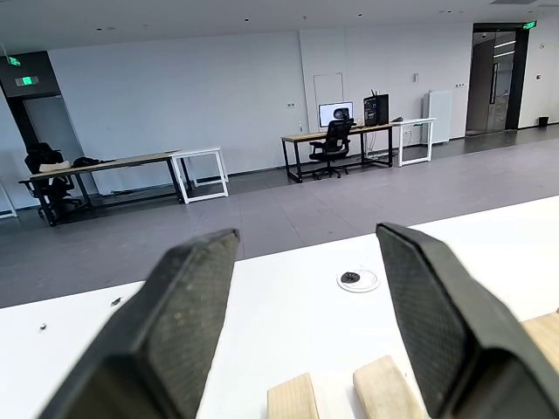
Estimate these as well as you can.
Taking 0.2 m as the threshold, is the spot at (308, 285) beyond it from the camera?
yes
